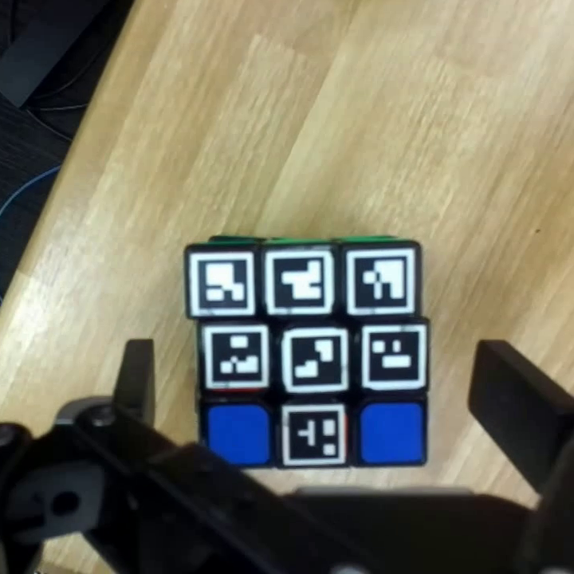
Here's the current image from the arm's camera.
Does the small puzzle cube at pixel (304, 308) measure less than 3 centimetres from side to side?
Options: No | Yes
No
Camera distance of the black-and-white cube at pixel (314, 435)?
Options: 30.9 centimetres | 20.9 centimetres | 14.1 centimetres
14.1 centimetres
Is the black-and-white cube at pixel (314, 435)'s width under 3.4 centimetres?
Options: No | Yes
Yes
